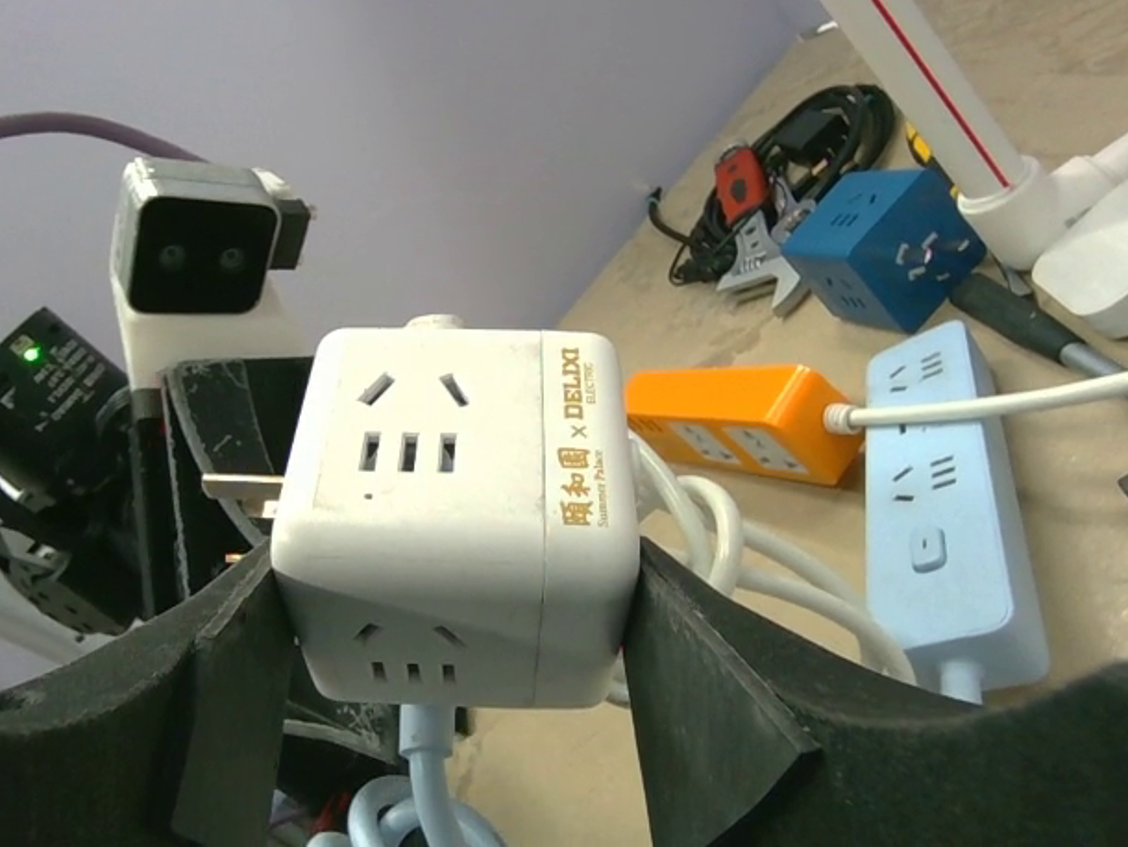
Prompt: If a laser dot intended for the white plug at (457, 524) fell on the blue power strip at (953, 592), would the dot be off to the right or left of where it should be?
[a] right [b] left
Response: [a] right

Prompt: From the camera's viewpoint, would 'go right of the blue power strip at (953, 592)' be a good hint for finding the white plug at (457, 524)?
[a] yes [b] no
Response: [b] no

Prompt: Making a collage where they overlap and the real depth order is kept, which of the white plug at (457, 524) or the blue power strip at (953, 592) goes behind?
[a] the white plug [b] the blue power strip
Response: [b] the blue power strip

